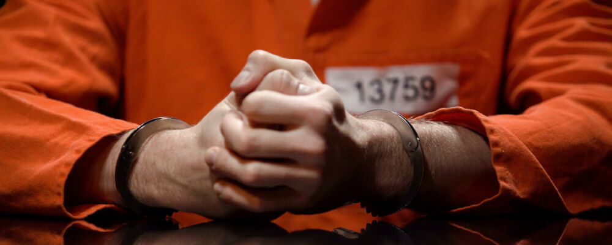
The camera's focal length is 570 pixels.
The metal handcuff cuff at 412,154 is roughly 6.9 centimeters across.
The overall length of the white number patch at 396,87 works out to 14.3 centimeters.
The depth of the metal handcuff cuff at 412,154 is 40.3 centimeters.
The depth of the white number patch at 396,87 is 61.1 centimeters.
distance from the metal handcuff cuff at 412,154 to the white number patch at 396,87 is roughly 21.8 centimeters
